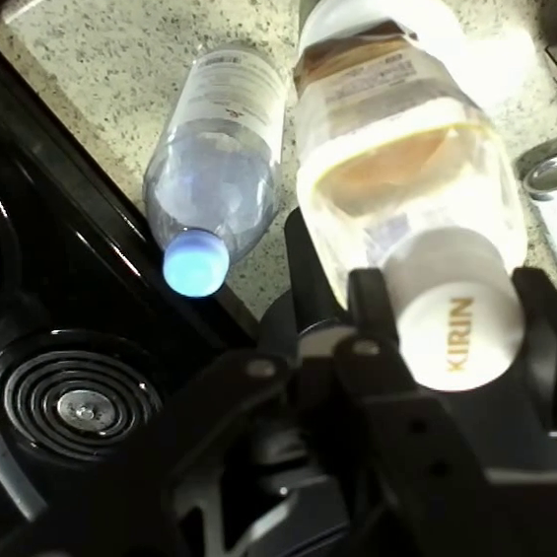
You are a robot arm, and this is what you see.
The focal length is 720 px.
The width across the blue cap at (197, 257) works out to 0.03 meters.
